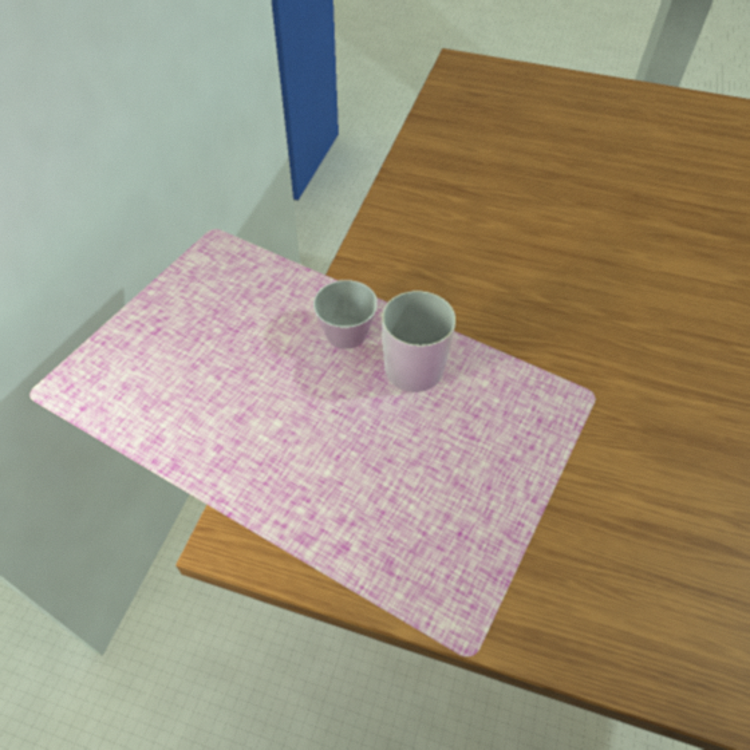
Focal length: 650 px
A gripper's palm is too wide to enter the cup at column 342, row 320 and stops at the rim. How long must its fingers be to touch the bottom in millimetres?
Approx. 49 millimetres.

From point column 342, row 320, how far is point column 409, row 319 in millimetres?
Approx. 96 millimetres.

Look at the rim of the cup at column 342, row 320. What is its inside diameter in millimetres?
Approx. 72 millimetres.

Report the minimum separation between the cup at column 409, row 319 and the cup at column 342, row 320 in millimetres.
Approx. 22 millimetres.

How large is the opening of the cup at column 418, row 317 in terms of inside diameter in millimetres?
Approx. 77 millimetres.

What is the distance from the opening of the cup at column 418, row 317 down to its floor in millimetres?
Approx. 89 millimetres.

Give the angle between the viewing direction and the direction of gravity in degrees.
Approx. 37°.

